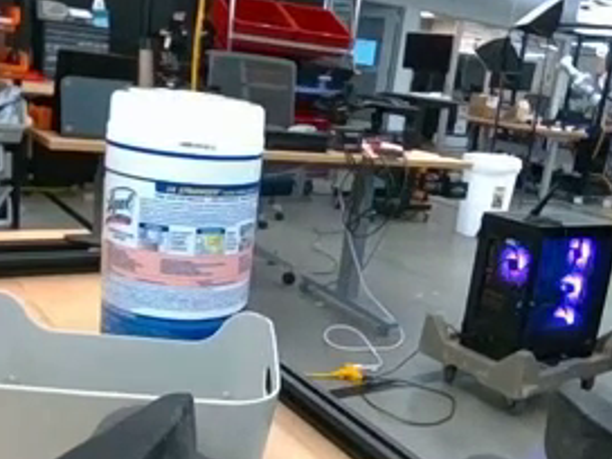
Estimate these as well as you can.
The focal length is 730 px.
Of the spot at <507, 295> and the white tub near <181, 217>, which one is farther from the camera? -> That's the spot at <507, 295>.
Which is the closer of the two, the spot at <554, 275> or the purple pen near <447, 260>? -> The camera can't see the purple pen from here.
